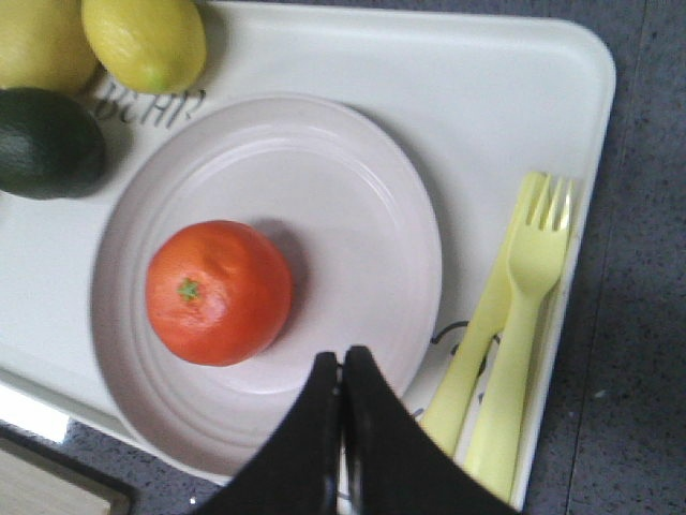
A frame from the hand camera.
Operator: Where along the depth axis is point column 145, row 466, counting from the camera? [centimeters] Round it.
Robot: Roughly 29 centimeters.
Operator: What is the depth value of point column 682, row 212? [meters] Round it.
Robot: Around 0.24 meters.
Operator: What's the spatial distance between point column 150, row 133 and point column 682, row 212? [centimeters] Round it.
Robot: Around 30 centimeters, point to point.
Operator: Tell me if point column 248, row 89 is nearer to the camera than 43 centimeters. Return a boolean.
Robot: true
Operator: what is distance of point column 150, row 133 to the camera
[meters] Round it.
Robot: Somewhere near 0.35 meters.
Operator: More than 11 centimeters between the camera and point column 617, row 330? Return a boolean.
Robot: true
